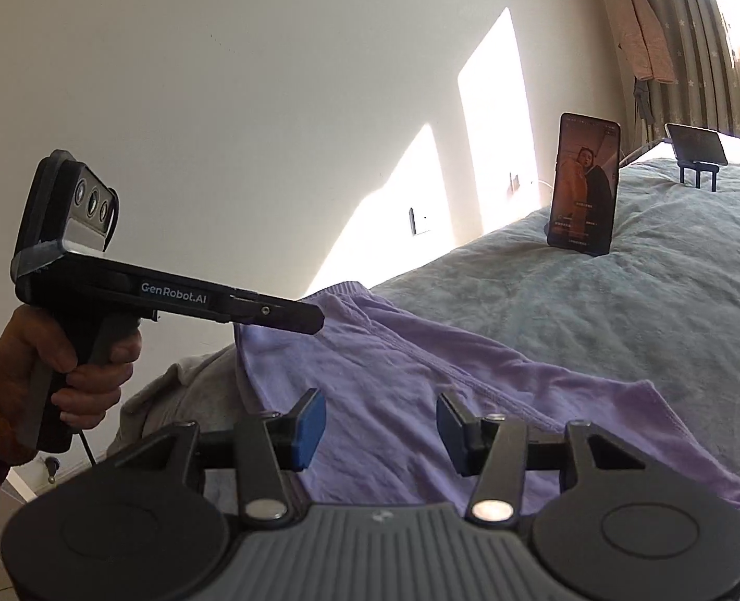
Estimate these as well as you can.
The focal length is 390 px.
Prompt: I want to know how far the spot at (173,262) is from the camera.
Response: 80.8 centimetres

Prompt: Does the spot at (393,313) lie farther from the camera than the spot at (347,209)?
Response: no

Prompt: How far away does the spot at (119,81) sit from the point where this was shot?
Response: 60.8 centimetres

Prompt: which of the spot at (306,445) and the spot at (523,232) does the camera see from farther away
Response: the spot at (523,232)

